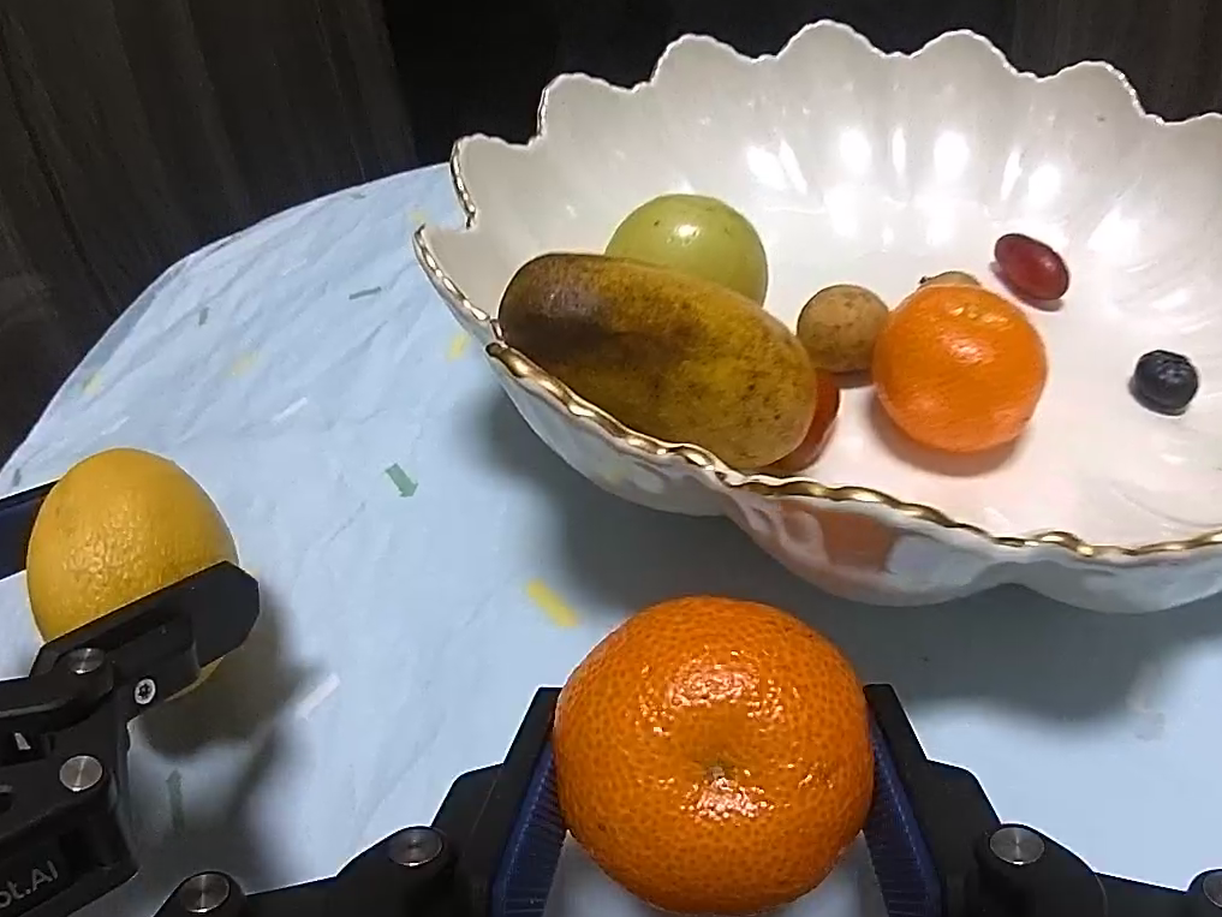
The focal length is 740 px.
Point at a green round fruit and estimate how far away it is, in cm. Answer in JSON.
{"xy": [689, 242], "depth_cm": 18.6}
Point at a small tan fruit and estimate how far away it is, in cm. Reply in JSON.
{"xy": [845, 326], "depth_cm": 19.0}
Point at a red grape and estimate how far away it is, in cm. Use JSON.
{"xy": [1033, 265], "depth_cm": 22.2}
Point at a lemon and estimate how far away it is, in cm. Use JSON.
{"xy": [125, 567], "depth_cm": 11.0}
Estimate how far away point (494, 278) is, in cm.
17.6
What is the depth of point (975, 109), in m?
0.27
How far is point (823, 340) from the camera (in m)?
0.19
